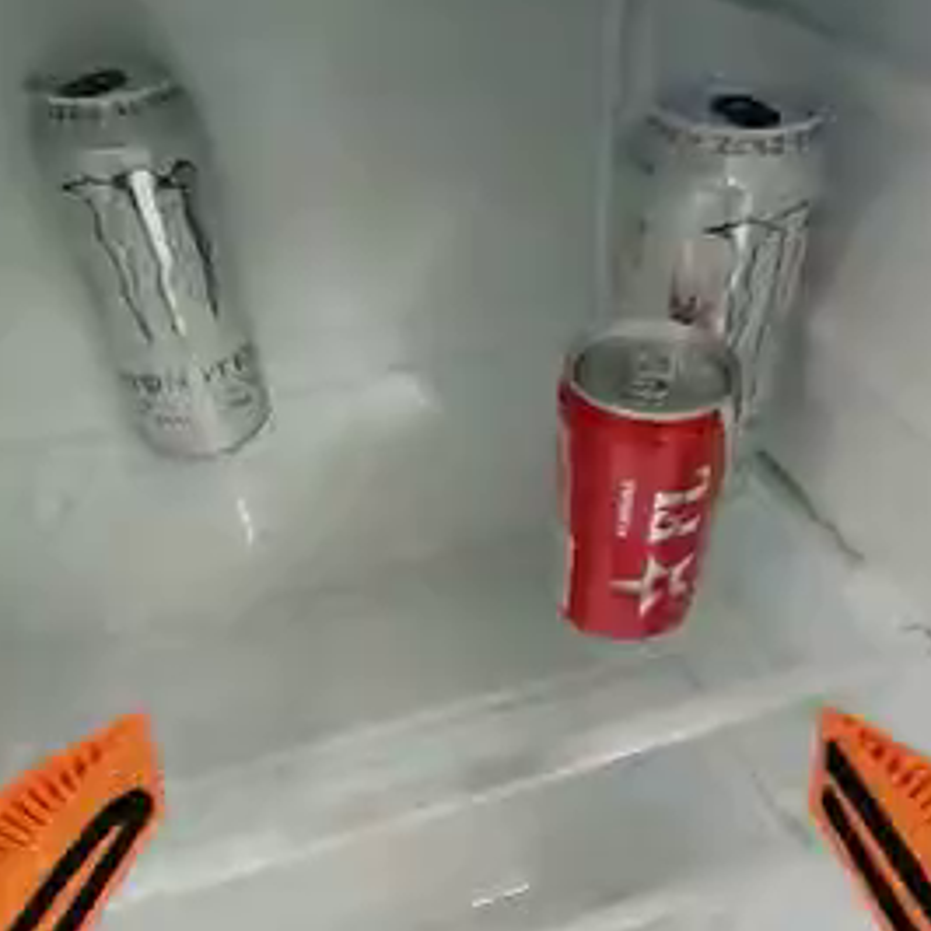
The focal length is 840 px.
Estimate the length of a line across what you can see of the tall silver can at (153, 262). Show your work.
Actual size ~ 5.2 cm
Edges: (84, 280), (216, 246)
Size in pixels = sqrt((216 - 84)**2 + (280 - 246)**2) = 136 px
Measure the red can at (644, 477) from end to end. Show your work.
Actual size ~ 10.9 cm
Edges: (638, 639), (651, 324)
Size in pixels = sqrt((651 - 638)**2 + (639 - 324)**2) = 315 px
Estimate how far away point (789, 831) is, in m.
0.435
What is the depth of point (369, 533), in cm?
52.1
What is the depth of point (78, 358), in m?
0.405
